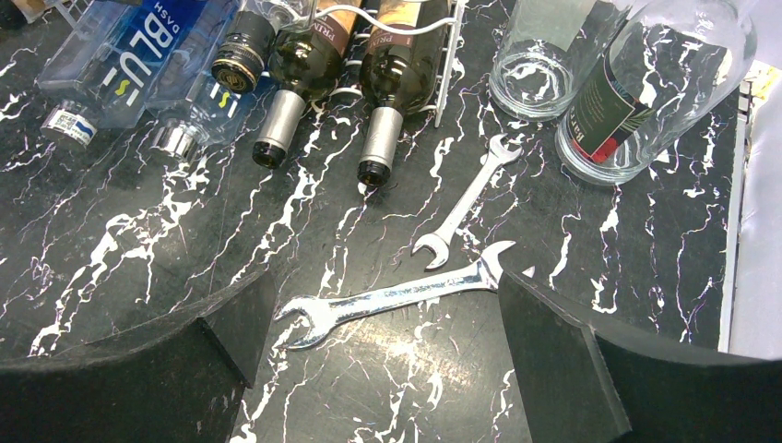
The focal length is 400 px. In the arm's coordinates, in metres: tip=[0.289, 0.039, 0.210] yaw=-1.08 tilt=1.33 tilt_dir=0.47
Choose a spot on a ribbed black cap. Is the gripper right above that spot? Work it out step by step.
Ribbed black cap: at (245, 48)
Where the gripper would land: (374, 354)
Offset right in the image ≈ -0.087 m
Offset up in the image ≈ 0.167 m
Image right, in the arm's axes = (cos(yaw), sin(yaw)) = (cos(-1.08), sin(-1.08)) = (0.471, -0.882)
Image up, in the arm's axes = (-sin(yaw), cos(yaw)) = (0.882, 0.471)
Move = offset right × image right + offset up × image up = -0.087 × (0.471, -0.882) + 0.167 × (0.882, 0.471) = (0.106, 0.155) m
Goal = tip + move = (0.289, 0.039) + (0.106, 0.155) = (0.395, 0.194) m
Length of the move = √(0.106² + 0.155²) = 0.188 m
Lined up (within 0.02 m)? 0.188 ≥ 0.02, so no
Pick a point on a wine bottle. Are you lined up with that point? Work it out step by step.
Wine bottle: at (308, 54)
Where the gripper would land: (374, 354)
Offset right in the image ≈ -0.063 m
Offset up in the image ≈ 0.251 m
Image right, in the arm's axes = (cos(yaw), sin(yaw)) = (cos(-1.08), sin(-1.08)) = (0.471, -0.882)
Image up, in the arm's axes = (-sin(yaw), cos(yaw)) = (0.882, 0.471)
Move = offset right × image right + offset up × image up = -0.063 × (0.471, -0.882) + 0.251 × (0.882, 0.471) = (0.192, 0.174) m
Goal = tip + move = (0.289, 0.039) + (0.192, 0.174) = (0.481, 0.213) m
Length of the move = √(0.192² + 0.174²) = 0.259 m
Lined up (within 0.02 m)? 0.259 ≥ 0.02, so no
